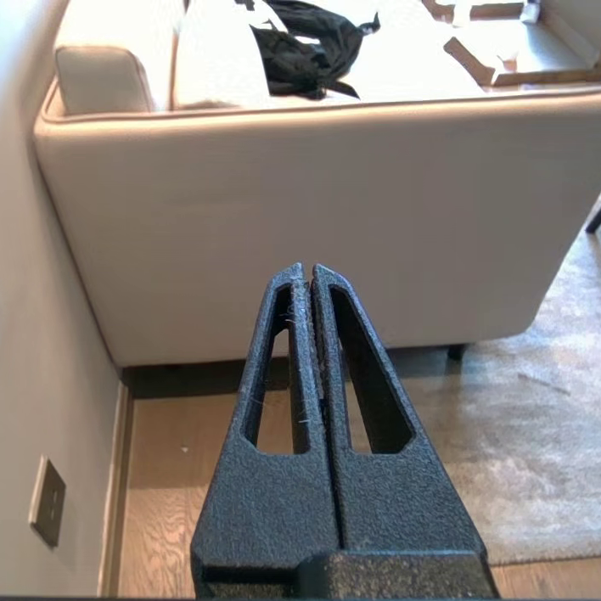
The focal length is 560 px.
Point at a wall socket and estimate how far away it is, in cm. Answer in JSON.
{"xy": [46, 506], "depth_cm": 69.1}
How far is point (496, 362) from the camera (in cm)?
127.1
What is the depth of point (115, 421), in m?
1.107
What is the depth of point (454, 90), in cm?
124.1
